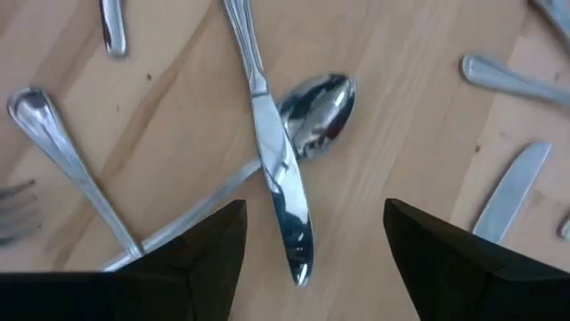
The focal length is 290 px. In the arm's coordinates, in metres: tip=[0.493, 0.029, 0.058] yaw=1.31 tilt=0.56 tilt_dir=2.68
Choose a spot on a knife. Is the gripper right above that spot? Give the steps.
Knife: pixel (278, 182)
Going straight down, the gripper lands at: (297, 214)
Gap right in the picture ≈ -0.010 m
Gap up in the picture ≈ 0.016 m
Picture right, in the arm's axes = (cos(yaw), sin(yaw)) = (cos(1.31), sin(1.31)) = (0.258, 0.966)
Picture up, in the arm's axes = (-sin(yaw), cos(yaw)) = (-0.966, 0.258)
Move = gap right * picture right + gap up * picture up = -0.010 * (0.258, 0.966) + 0.016 * (-0.966, 0.258) = (-0.018, -0.006) m
Target = tip + move = (0.493, 0.029) + (-0.018, -0.006) = (0.475, 0.023) m
Length of the move = sqrt((-0.018)^2 + (-0.006)^2) = 0.019 m
Lined up (within 0.02 m)? 0.019 < 0.02, so yes
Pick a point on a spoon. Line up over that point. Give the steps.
Spoon: pixel (311, 102)
Going straight down, the gripper lands at: (297, 214)
Gap right in the picture ≈ 0.007 m
Gap up in the picture ≈ 0.058 m
Picture right, in the arm's axes = (cos(yaw), sin(yaw)) = (cos(1.31), sin(1.31)) = (0.258, 0.966)
Picture up, in the arm's axes = (-sin(yaw), cos(yaw)) = (-0.966, 0.258)
Move = gap right * picture right + gap up * picture up = 0.007 * (0.258, 0.966) + 0.058 * (-0.966, 0.258) = (-0.054, 0.022) m
Target = tip + move = (0.493, 0.029) + (-0.054, 0.022) = (0.439, 0.051) m
Length of the move = sqrt((-0.054)^2 + 0.022^2) = 0.058 m
Lined up already (within 0.02 m)? 0.058 >= 0.02, so no
